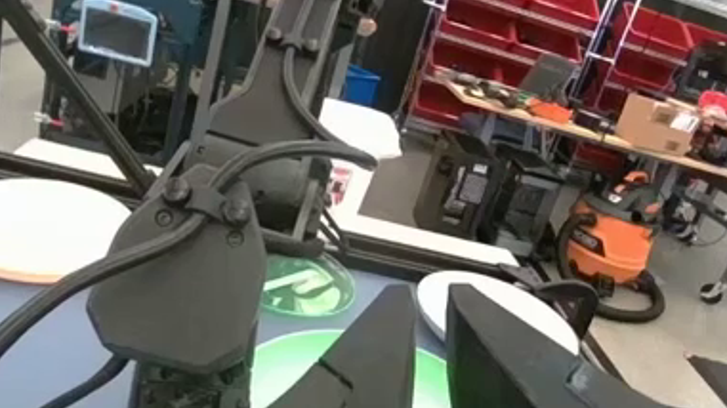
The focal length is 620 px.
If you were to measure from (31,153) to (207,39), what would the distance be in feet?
6.550

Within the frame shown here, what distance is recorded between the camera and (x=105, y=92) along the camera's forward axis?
252.4 centimetres

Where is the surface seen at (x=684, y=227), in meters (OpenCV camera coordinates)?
(2.374, 0.177, 4.553)

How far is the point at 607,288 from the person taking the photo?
323.9 centimetres

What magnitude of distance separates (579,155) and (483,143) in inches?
27.89

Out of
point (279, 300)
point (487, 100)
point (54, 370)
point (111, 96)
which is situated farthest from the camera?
point (487, 100)

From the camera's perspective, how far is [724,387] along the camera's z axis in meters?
2.742

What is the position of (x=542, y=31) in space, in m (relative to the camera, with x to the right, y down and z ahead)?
(1.239, -1.193, 4.257)

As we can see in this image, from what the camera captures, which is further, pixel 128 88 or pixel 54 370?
pixel 128 88

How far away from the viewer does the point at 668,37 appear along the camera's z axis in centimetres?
471.6

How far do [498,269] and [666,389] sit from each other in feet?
7.003

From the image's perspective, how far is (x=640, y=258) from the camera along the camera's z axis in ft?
10.616

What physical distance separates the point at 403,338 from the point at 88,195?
0.701 metres

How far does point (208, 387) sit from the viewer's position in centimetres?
27.7

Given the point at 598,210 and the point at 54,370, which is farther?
the point at 598,210

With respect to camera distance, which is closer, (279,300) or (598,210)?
(279,300)

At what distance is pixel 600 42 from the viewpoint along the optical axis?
15.704ft

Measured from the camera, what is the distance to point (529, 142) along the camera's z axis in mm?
3526

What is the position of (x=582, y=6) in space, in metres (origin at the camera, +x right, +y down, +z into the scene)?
(1.529, -1.376, 4.287)

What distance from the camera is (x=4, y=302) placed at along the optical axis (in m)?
0.523

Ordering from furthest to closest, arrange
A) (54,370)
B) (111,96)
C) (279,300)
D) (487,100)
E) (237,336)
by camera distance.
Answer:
(487,100), (111,96), (279,300), (54,370), (237,336)

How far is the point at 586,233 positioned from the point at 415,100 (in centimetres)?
143.5

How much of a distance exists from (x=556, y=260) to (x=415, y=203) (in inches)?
32.13
